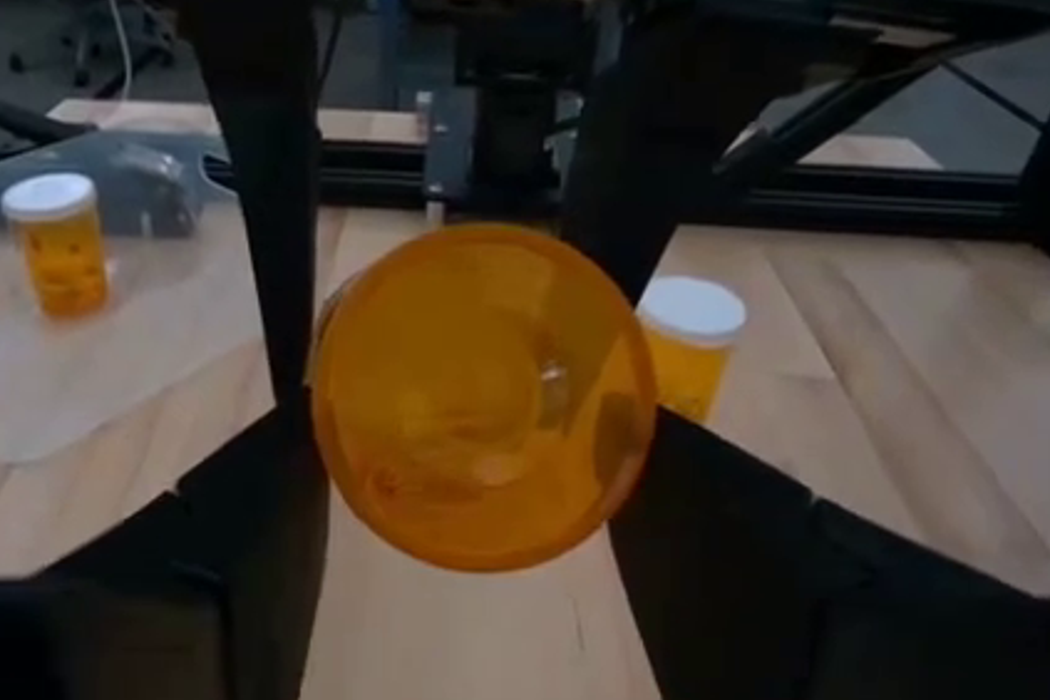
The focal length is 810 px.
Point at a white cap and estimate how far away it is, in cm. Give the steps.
Position in the image: (45, 199)
Endpoints: (3, 198), (95, 198)
Size in pixels = 95 − 3 = 92 px
Physical size ≈ 4.7 cm
Depth = focal length × physical size ÷ size in pixels = 810 × 4.7 ÷ 92 = 41.4 cm
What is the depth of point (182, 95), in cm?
316.3
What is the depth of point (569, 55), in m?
0.498
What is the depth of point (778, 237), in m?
0.546
